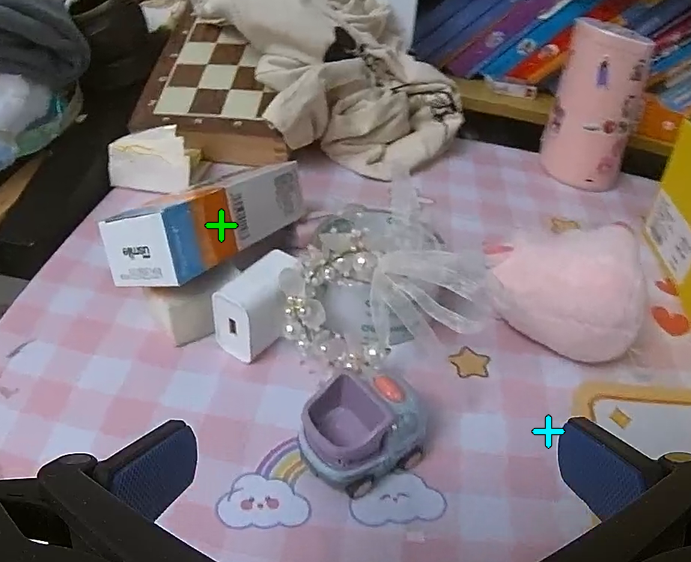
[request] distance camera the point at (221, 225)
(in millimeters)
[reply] About 314 mm.
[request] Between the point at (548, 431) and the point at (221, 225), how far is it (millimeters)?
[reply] About 216 mm.
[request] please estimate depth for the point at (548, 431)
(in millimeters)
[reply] About 286 mm.
